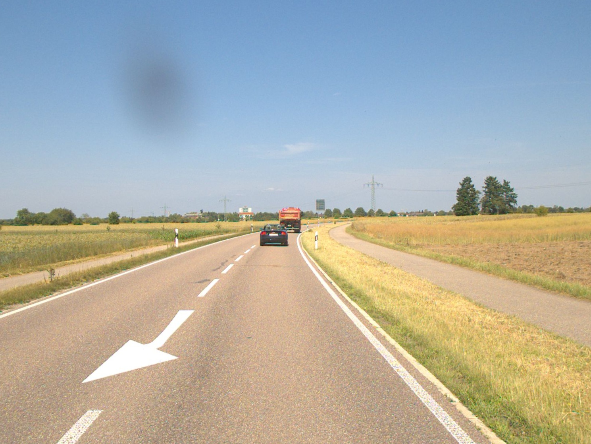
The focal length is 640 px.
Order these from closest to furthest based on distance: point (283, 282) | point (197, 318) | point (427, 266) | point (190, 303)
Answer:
point (197, 318)
point (190, 303)
point (283, 282)
point (427, 266)

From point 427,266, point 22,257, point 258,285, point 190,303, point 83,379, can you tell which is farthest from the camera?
point 22,257

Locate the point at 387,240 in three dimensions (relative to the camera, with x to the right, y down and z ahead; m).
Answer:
(7.23, 1.37, 51.00)

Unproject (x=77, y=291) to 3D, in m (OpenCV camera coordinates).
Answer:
(-4.65, 1.42, 13.56)

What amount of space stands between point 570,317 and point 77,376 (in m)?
9.71

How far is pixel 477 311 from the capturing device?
12.2 m

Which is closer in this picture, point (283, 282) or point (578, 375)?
point (578, 375)

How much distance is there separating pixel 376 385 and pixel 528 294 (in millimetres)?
11214

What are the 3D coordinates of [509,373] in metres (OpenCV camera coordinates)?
(2.14, 1.44, 6.48)

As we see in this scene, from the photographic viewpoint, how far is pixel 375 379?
6.34m

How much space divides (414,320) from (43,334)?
5340mm

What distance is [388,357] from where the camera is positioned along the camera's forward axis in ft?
24.1

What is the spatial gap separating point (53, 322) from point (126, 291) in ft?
14.1

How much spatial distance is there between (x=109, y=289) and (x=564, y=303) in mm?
10238

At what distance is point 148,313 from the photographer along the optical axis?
10565 millimetres

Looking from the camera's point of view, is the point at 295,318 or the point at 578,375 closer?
the point at 578,375

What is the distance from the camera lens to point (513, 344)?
8.56 meters

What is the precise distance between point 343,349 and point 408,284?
8.73 meters

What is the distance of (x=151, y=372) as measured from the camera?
6.44 m

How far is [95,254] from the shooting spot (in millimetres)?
39888

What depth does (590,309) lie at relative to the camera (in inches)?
538

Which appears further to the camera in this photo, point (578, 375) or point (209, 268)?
point (209, 268)

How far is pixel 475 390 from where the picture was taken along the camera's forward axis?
5.92 m
